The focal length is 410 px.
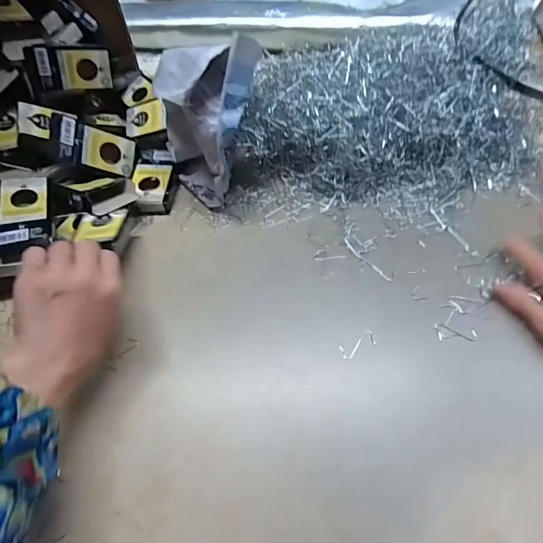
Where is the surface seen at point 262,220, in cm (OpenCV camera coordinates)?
(-1.1, -6.0, 48.2)

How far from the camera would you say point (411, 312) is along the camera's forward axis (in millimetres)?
397

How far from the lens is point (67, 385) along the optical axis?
32.6cm

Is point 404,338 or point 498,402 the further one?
point 404,338

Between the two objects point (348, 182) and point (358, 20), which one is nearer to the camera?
point (348, 182)

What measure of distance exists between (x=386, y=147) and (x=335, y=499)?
1.158 feet

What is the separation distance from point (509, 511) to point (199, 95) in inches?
17.79

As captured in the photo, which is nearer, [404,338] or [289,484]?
[289,484]

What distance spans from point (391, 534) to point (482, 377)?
0.478 feet

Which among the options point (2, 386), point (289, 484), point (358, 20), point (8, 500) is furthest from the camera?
point (358, 20)

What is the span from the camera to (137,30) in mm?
677

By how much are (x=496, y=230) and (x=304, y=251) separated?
204mm

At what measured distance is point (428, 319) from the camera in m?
0.390

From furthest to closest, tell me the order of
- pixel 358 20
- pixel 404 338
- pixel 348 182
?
pixel 358 20 > pixel 348 182 > pixel 404 338

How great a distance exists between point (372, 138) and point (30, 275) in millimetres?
359

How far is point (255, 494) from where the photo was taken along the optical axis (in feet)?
1.052

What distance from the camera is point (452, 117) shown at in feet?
1.469

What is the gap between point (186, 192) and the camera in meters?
0.521

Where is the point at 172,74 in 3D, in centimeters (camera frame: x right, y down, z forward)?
(-10.3, -20.3, 42.8)

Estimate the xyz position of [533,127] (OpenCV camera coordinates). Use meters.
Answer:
(0.327, -0.180, 0.516)

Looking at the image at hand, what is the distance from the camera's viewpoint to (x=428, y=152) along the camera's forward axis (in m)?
0.465

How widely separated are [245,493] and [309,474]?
0.170 ft

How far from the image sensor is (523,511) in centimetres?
29.7
